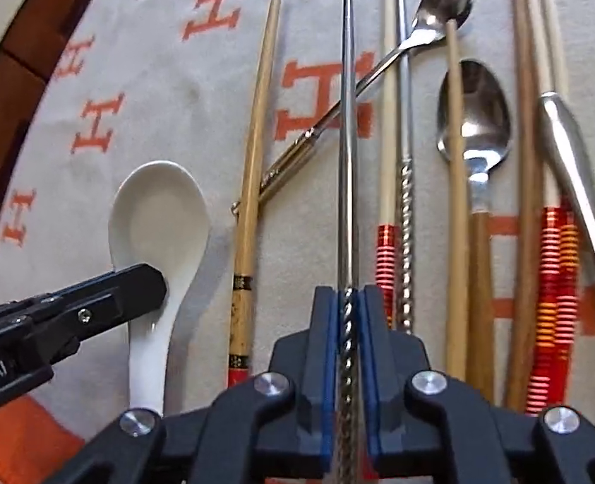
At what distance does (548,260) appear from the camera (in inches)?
4.78

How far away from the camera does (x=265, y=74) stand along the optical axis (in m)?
0.196

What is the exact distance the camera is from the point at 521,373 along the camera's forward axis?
11.6 cm

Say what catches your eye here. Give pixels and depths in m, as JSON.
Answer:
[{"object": "orange-and-cream H-pattern blanket", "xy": [176, 81], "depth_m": 0.239}, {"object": "twisted-handle steel chopstick", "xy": [346, 152], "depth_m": 0.147}]

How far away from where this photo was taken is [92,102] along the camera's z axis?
11.14 inches

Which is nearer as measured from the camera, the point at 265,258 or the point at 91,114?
the point at 265,258

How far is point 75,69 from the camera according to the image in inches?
12.54

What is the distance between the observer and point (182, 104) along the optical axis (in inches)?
9.03

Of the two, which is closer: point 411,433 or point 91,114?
point 411,433

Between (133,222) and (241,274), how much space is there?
4.8 cm

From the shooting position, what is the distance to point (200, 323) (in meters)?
0.183

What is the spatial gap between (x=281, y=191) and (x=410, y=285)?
0.069 metres

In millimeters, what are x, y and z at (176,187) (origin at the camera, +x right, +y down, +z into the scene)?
(-47, -20, 163)

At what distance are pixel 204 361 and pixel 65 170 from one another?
185 mm

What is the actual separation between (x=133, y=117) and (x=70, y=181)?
0.219ft

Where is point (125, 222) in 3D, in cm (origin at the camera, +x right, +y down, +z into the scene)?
(-6.9, -0.6, 16.3)

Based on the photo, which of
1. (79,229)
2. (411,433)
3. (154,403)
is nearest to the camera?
(411,433)

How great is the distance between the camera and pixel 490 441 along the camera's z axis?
6.3cm
